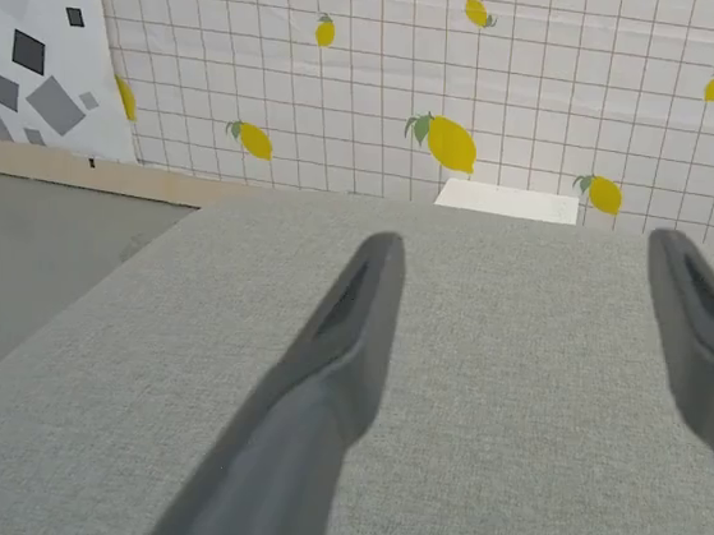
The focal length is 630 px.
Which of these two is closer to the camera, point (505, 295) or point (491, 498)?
point (491, 498)

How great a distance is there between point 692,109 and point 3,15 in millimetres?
1146

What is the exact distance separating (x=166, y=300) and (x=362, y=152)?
0.679 meters

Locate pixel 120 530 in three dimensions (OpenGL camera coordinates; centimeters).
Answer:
(-9.1, -10.3, -27.8)

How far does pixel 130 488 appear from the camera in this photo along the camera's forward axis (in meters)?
0.295

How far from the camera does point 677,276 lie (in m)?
0.087

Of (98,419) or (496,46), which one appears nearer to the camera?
(98,419)

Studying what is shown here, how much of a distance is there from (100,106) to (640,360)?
1.103 meters

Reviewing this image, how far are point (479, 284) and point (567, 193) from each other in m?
0.630

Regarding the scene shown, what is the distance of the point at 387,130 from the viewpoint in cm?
100.8

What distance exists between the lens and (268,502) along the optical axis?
0.229 ft

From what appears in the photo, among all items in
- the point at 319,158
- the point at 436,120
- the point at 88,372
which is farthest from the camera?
the point at 319,158

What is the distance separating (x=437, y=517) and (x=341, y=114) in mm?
840

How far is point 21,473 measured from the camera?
312mm

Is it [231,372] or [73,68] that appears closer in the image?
[231,372]

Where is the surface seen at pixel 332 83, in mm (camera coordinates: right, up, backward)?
(-39, 295, -999)

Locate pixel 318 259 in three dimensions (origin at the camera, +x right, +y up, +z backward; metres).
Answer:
(-0.024, 0.006, -0.435)

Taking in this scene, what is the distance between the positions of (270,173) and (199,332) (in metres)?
0.779

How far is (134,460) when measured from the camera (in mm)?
309

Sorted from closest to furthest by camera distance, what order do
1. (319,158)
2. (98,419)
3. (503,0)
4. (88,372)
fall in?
(98,419) → (88,372) → (503,0) → (319,158)

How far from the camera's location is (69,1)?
1082mm

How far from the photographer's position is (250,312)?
0.391 m

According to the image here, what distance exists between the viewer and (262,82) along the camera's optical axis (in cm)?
104.1
